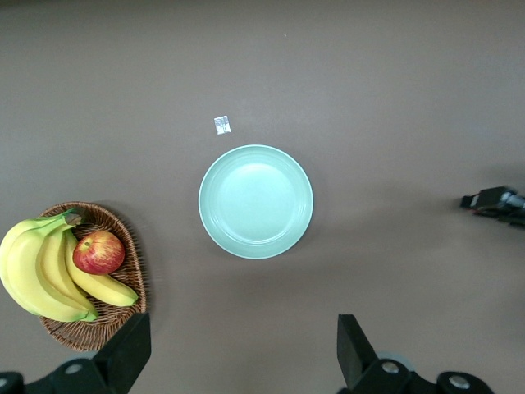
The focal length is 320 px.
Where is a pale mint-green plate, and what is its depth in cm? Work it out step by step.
Location: (255, 201)
Endpoints: (198, 201), (313, 201)
Span in pixels = 313 - 198 = 115 px
True span ≈ 19.9 cm
Depth = focal length · true span / span in pixels = 320 · 19.9 / 115 = 55.4 cm
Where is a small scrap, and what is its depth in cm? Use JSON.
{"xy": [221, 125], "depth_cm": 56.0}
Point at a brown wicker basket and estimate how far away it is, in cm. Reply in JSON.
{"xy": [130, 254], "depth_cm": 57.0}
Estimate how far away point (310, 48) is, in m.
0.543
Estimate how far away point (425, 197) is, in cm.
56.2
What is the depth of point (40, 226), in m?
0.496
